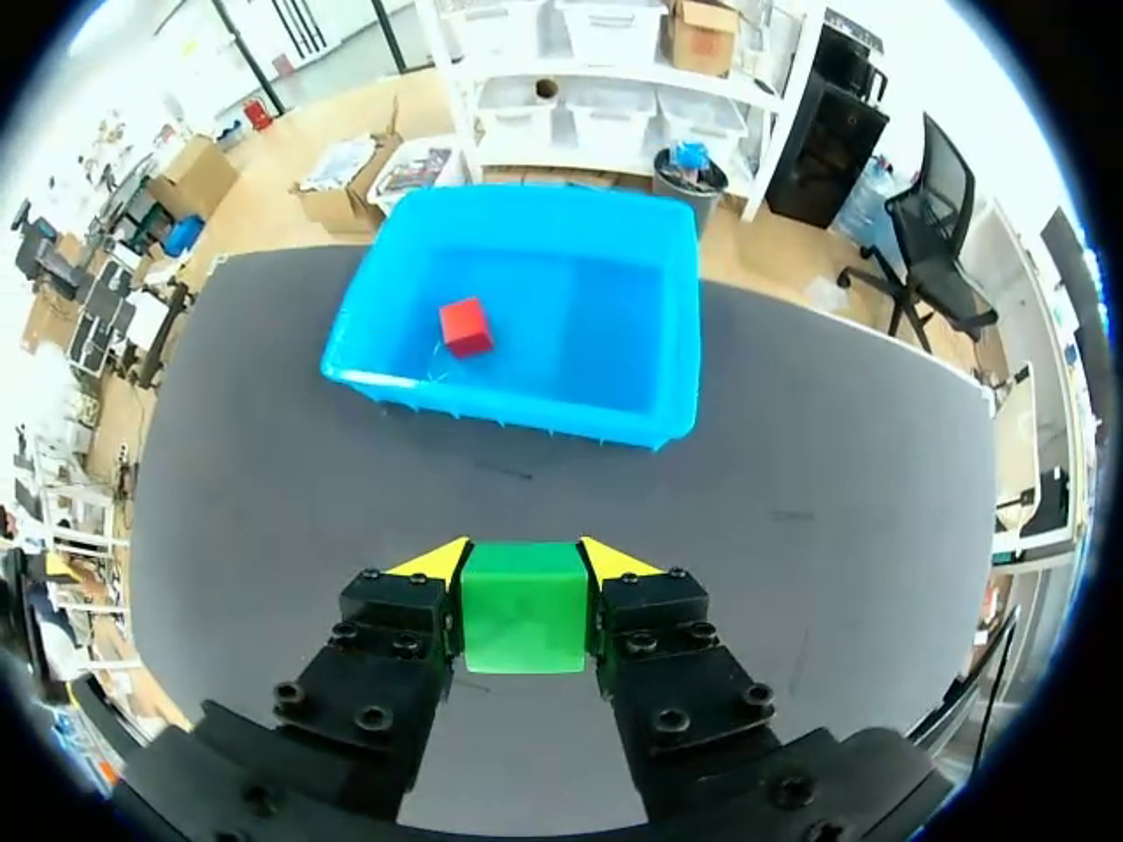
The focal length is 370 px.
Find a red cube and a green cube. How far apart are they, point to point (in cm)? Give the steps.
Red cube: at (462, 323), depth ~ 24.8 cm
Green cube: at (522, 604), depth ~ 8.7 cm
Offset in the image plane ~ 12.1 cm
Depth offset = 24.8 - 8.7 = 16.1 cm
Total distance = sqrt(offset in the image plane**2 + depth offset**2) = sqrt(12.1**2 + 16.1**2) = 20.1 cm
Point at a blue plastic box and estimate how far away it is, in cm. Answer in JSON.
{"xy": [604, 379], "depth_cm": 25.7}
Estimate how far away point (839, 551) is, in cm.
20.0
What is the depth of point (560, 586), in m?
0.088
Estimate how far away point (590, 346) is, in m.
0.265
